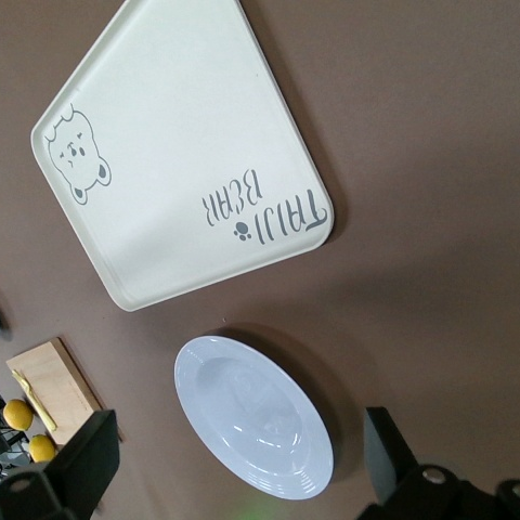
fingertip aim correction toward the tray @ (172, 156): 8cm to the left, 13cm up.
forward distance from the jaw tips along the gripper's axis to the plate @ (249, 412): 32cm.
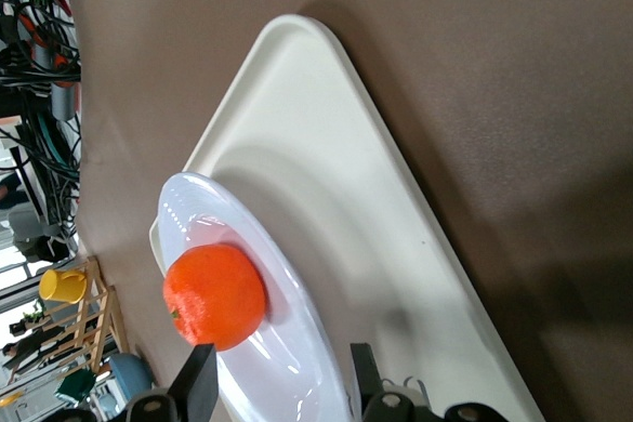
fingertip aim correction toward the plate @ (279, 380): 1cm to the left, 9cm down.
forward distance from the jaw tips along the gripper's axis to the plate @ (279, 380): 15cm.
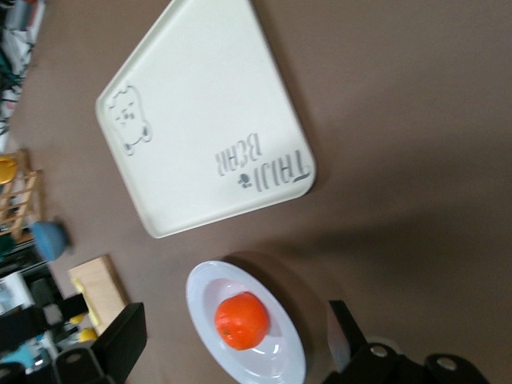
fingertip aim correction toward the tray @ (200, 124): 6cm to the left, 12cm up.
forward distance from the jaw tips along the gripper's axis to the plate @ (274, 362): 25cm.
